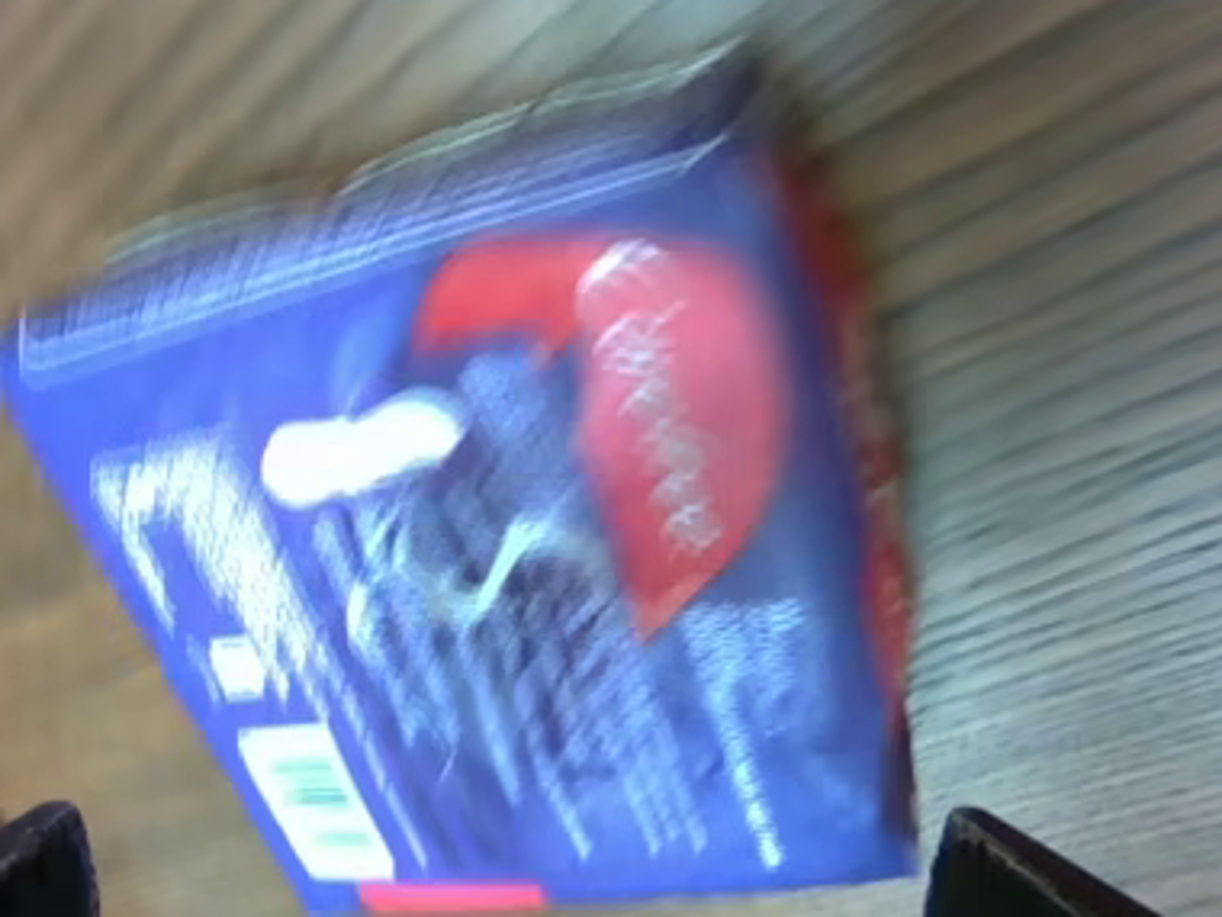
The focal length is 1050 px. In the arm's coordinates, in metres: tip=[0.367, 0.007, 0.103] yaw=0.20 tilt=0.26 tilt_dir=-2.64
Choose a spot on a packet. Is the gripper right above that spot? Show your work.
Packet: pixel (455, 426)
Where the gripper would land: (607, 548)
Gap right in the image: about -0.020 m
Gap up in the image: about 0.015 m
Image right, in the arm's axes = (cos(yaw), sin(yaw)) = (cos(0.20), sin(0.20)) = (0.980, 0.199)
Image up, in the arm's axes = (-sin(yaw), cos(yaw)) = (-0.199, 0.980)
Move = gap right * image right + gap up * image up = -0.020 * (0.980, 0.199) + 0.015 * (-0.199, 0.980) = (-0.023, 0.011) m
New position = tip + move = (0.367, 0.007) + (-0.023, 0.011) = (0.344, 0.018) m
Length of the move = sqrt((-0.023)^2 + 0.011^2) = 0.025 m
Lined up (within 0.02 m)? 0.025 >= 0.02, so no
